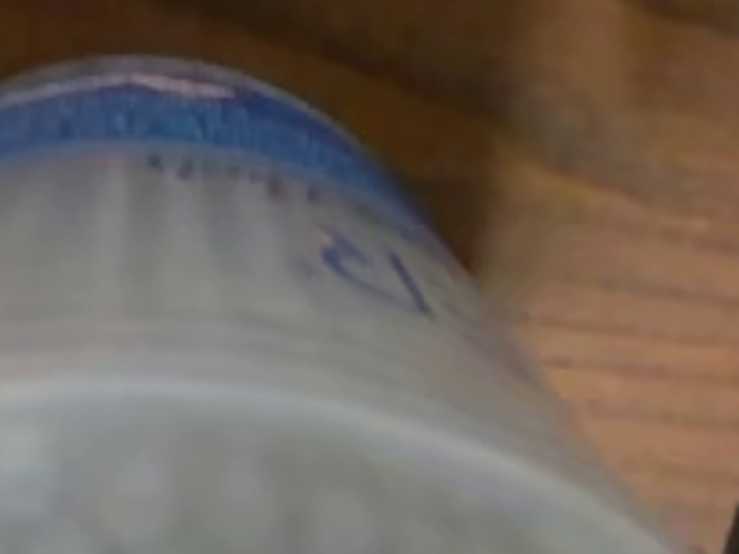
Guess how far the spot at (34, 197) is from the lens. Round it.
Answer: ~8 centimetres
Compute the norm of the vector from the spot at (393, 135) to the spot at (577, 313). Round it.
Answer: ~3 centimetres
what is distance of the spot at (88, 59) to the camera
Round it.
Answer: ~12 centimetres
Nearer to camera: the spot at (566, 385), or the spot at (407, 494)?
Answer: The spot at (407, 494)
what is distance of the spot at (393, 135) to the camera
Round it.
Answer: ~13 centimetres
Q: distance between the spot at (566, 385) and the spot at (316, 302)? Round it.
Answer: ~9 centimetres
